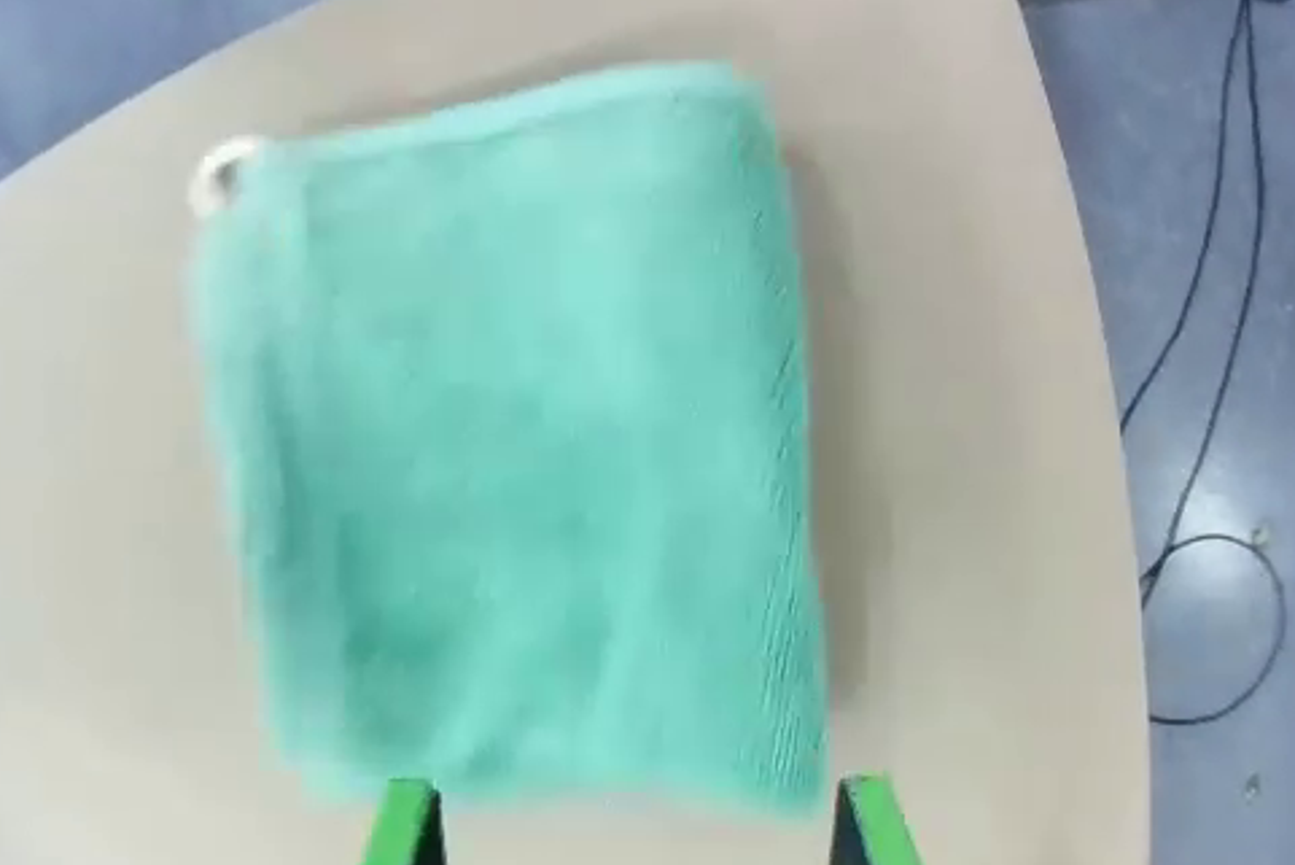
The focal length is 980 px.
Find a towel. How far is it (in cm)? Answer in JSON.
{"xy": [523, 421], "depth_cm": 22.7}
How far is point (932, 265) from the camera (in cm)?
22.4
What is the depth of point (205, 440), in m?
0.293
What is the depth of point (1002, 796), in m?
0.256
